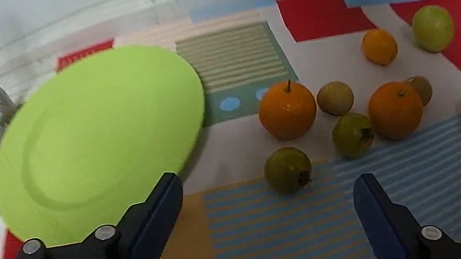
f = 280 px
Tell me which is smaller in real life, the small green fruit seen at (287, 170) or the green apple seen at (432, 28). The small green fruit.
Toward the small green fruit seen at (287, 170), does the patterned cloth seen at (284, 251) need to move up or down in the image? Up.
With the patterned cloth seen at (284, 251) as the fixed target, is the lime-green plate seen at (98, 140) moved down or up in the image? Down.
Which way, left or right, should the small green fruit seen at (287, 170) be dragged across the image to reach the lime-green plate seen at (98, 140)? Left.
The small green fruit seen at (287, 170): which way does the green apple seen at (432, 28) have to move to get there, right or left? Left.
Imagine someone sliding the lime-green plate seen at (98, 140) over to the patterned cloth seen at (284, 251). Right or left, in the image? Right.
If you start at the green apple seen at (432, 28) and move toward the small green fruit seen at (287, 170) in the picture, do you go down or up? Down.
